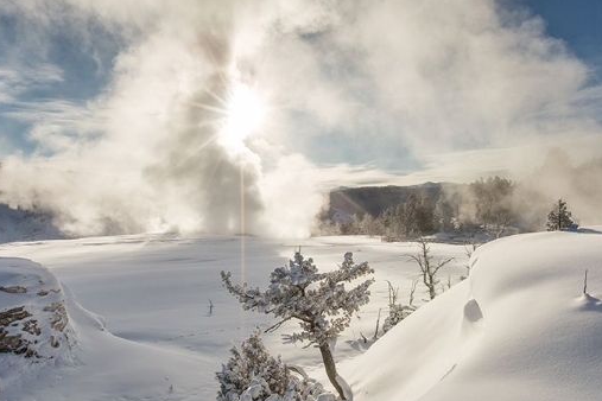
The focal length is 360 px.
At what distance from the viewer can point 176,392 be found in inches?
444

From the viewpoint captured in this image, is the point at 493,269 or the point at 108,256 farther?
the point at 108,256

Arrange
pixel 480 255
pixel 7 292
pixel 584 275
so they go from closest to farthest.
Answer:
pixel 584 275 → pixel 480 255 → pixel 7 292

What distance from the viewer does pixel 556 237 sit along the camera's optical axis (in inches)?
357

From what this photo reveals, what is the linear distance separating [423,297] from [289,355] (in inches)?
536

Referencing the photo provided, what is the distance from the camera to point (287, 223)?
7490cm

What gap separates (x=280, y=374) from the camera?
8189mm

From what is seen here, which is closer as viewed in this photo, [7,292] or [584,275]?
[584,275]

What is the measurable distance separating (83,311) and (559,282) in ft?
54.0

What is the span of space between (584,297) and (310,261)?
5.07m

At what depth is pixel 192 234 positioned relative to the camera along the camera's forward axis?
6647cm

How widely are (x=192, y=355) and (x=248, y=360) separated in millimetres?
8015

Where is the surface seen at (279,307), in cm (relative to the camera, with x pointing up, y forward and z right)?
(-234, 787, -43)

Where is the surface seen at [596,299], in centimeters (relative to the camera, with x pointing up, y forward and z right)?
(-149, 497, 444)

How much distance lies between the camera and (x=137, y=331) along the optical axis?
62.7ft

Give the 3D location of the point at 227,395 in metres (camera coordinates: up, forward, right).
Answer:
(-4.39, 8.18, -1.61)

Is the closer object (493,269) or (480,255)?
(493,269)

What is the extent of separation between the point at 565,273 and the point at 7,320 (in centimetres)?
1444

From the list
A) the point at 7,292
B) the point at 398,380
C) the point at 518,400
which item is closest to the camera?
the point at 518,400

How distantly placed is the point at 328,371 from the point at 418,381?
287 cm

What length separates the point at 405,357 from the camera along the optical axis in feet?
27.4

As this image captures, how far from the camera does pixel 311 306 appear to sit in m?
7.91

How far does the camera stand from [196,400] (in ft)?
35.7
